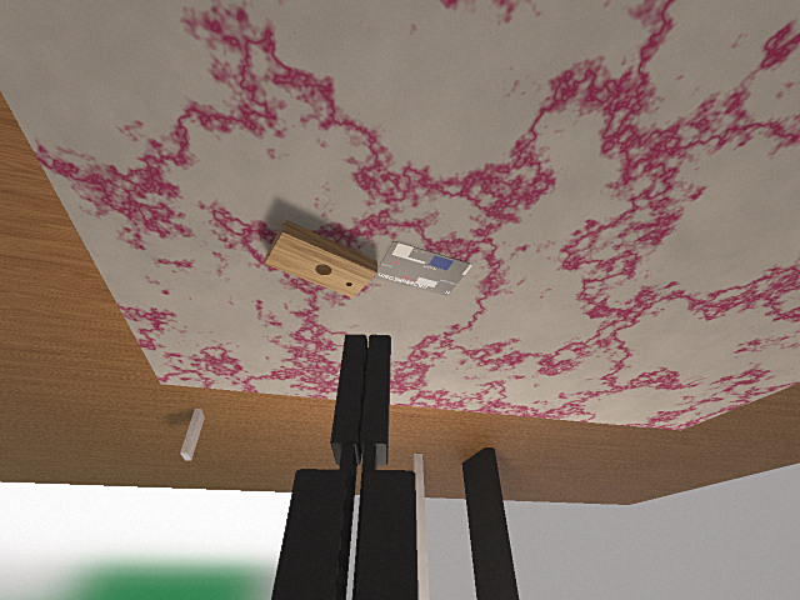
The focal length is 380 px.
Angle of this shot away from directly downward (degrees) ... 52
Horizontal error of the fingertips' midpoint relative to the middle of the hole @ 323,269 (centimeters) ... 15.4
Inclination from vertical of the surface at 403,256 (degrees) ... 90
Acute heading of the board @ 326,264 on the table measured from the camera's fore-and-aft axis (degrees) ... 55
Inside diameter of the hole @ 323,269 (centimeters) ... 1.6
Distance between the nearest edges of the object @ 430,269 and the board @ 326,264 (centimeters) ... 0.4
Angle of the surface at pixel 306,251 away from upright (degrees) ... 90
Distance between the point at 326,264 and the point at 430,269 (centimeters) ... 10.3
